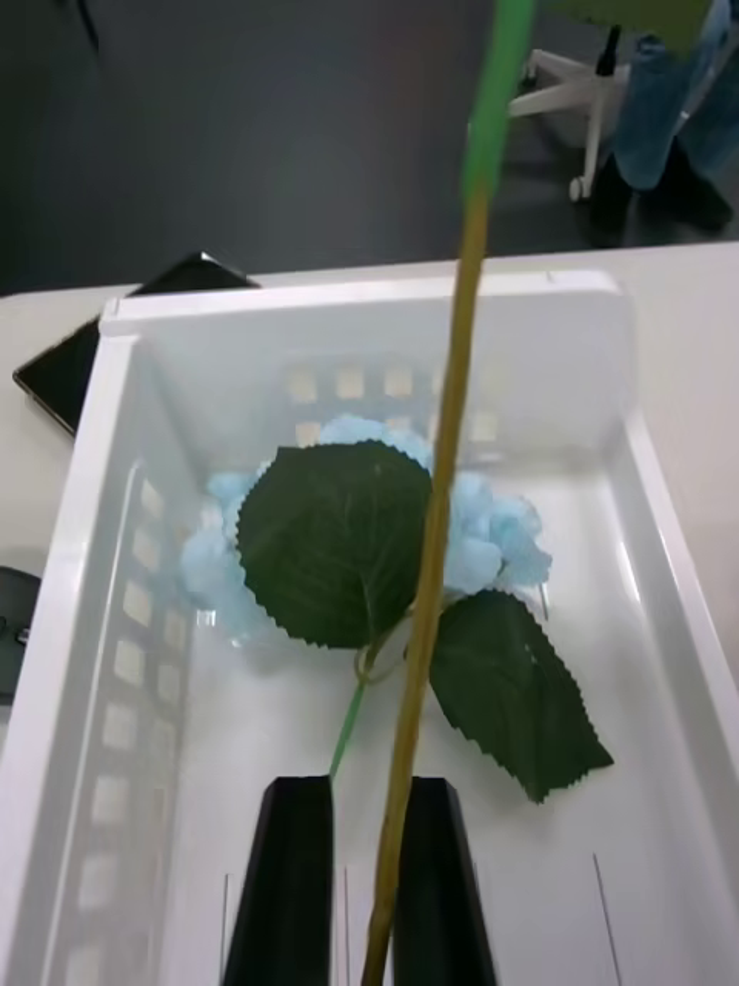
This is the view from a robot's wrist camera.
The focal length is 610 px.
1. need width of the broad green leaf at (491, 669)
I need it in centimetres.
Around 9.1 cm
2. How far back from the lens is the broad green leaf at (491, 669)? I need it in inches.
Around 9.7 in
